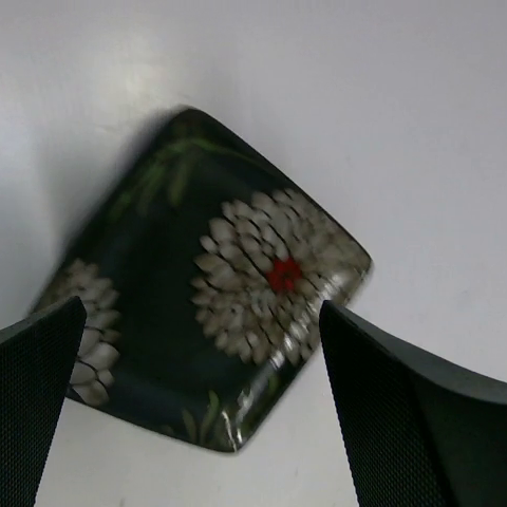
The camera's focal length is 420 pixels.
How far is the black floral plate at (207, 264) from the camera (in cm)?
27.3
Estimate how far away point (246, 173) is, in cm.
26.2
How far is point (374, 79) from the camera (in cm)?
29.3
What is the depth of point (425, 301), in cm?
36.9
